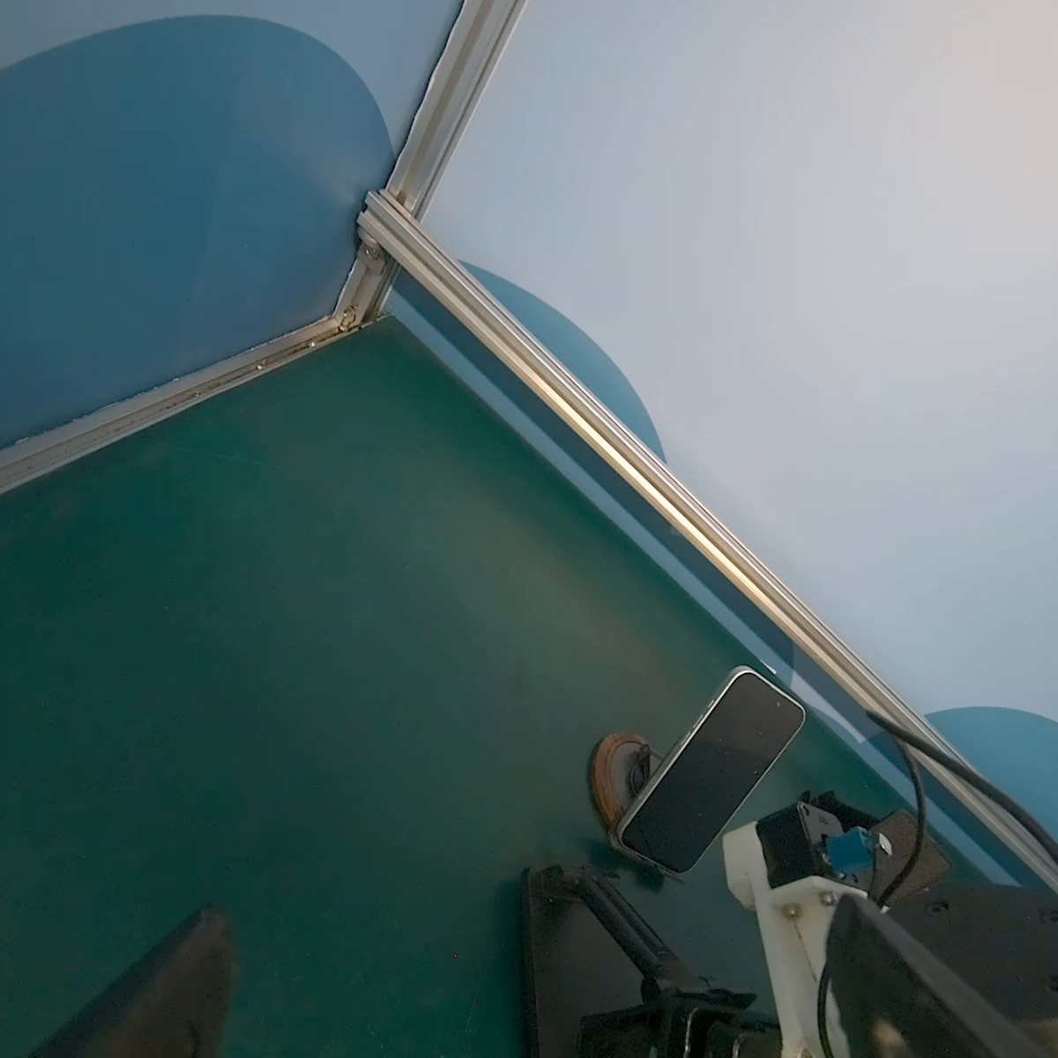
Query: Ranking the phone and the black stand by distance from the camera, which comes out farther?
Result: phone
Query: How long is the phone, in cm? Round it.
Result: 14
